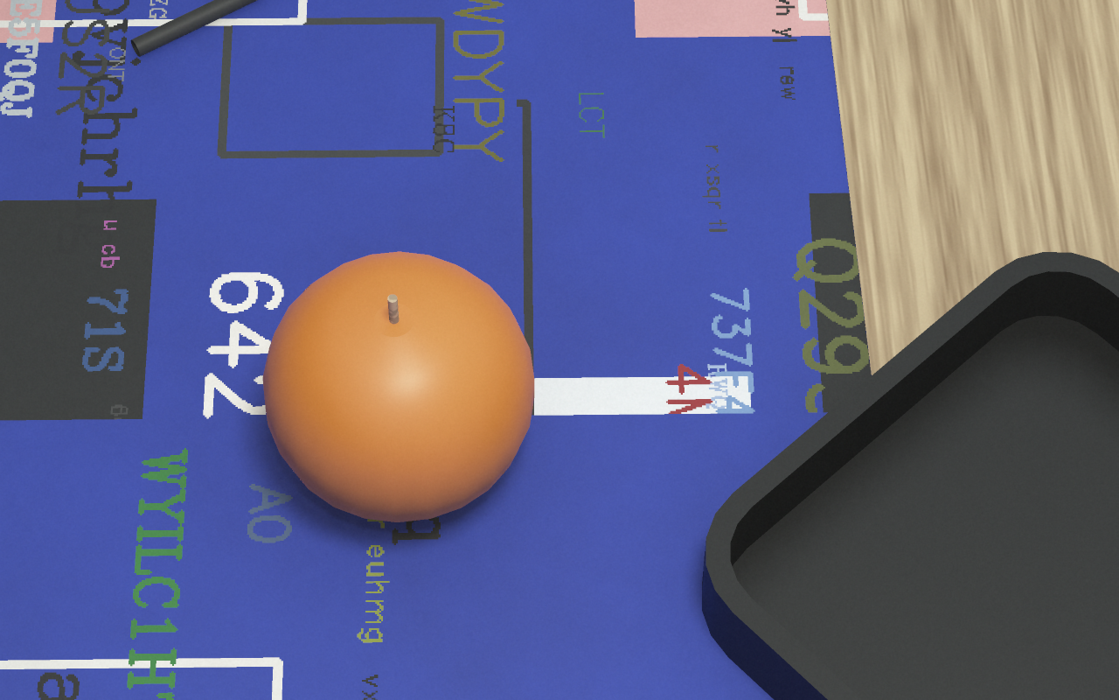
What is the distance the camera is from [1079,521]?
86.4 cm

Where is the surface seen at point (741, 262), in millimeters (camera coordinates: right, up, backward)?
(52, 25, -912)

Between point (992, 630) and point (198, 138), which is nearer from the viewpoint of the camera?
point (992, 630)

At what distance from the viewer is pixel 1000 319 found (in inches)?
35.00

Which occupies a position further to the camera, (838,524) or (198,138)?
(198,138)

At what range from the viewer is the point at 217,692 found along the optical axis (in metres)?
0.840

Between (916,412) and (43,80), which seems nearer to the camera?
(916,412)

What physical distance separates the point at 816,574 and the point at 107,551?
7.47 inches

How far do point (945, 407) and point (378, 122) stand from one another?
0.613 ft

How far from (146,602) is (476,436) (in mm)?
103

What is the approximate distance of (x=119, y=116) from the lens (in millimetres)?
939

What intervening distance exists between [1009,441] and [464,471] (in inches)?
6.09

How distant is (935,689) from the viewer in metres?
0.837

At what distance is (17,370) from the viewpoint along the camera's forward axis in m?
0.893

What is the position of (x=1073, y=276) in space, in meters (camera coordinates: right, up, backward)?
(0.141, 0.020, -0.880)

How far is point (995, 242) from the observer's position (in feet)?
3.003

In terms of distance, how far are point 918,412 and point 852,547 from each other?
0.046 metres

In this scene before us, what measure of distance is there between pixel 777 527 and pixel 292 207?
172mm

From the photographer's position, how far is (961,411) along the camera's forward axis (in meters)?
0.882

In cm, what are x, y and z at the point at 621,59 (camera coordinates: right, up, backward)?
(1.8, 8.6, -95.0)

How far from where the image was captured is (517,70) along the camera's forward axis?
948 millimetres
